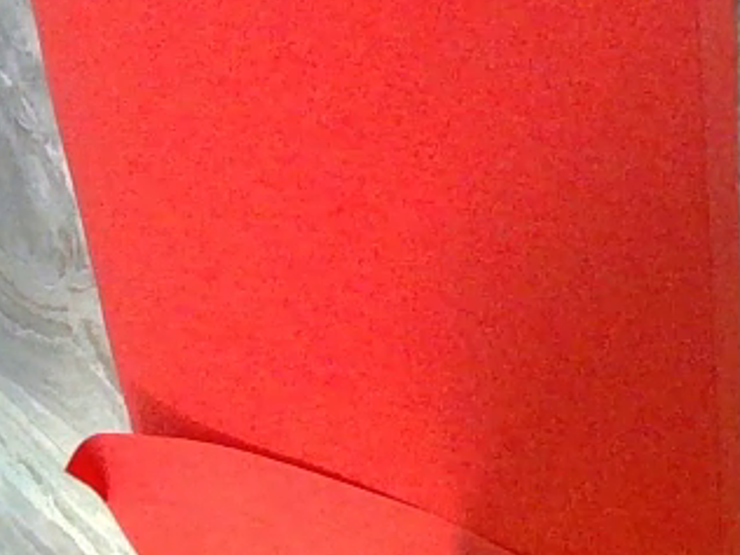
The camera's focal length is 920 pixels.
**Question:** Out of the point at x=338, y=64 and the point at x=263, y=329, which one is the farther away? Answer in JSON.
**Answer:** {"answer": "point at x=263, y=329"}

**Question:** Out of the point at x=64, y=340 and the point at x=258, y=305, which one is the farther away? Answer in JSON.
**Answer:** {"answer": "point at x=64, y=340"}

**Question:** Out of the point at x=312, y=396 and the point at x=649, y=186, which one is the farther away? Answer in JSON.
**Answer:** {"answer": "point at x=312, y=396"}

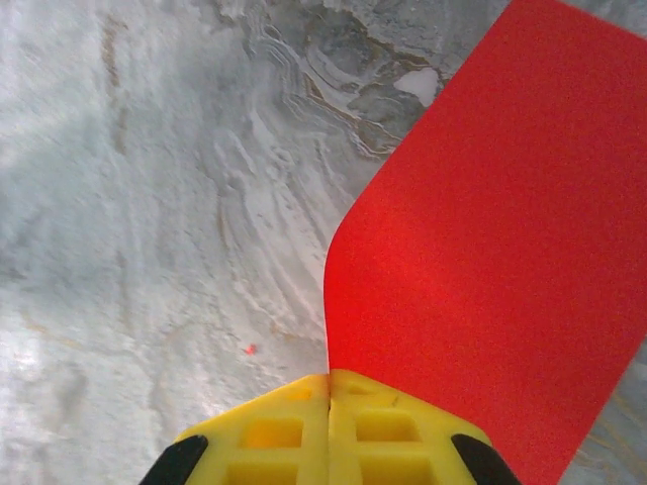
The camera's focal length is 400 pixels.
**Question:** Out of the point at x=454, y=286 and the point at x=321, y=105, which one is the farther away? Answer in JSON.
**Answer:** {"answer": "point at x=321, y=105"}

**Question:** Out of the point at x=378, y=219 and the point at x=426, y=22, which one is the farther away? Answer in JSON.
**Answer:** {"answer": "point at x=426, y=22"}

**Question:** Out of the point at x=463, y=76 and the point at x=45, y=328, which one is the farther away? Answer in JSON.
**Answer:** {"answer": "point at x=45, y=328"}

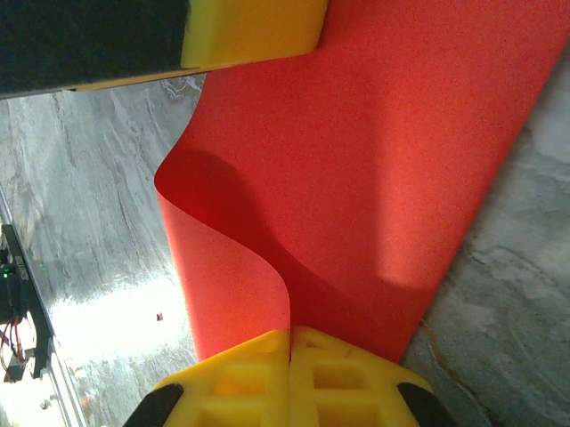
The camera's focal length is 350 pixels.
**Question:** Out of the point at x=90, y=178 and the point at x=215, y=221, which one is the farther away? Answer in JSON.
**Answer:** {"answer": "point at x=90, y=178"}

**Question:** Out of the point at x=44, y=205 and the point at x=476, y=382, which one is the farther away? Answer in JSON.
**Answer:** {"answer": "point at x=44, y=205"}

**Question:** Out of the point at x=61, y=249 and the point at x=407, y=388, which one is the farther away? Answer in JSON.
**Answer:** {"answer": "point at x=61, y=249"}

